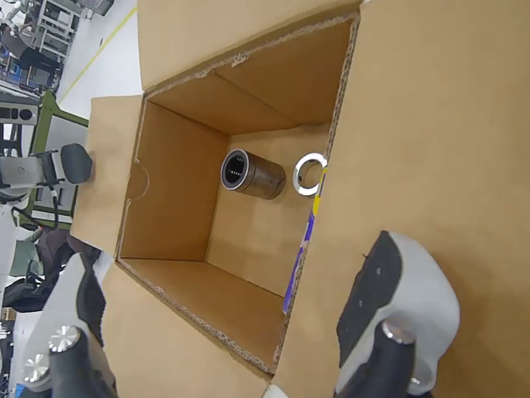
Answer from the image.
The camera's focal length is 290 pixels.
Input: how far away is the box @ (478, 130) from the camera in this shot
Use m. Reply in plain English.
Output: The box @ (478, 130) sits 0.113 meters from the camera.
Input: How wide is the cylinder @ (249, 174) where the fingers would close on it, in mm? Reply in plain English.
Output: The estimated width of the cylinder @ (249, 174) is 48 millimeters.
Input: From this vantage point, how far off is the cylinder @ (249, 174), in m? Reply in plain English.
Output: Measured from the camera, the cylinder @ (249, 174) is 0.338 meters away.
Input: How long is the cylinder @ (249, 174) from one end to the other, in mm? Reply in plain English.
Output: A ruler laid along the cylinder @ (249, 174) would read about 83 millimeters.
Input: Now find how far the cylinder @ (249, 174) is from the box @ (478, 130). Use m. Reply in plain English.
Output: As the crow flies, the box @ (478, 130) to the cylinder @ (249, 174) is 0.243 meters.
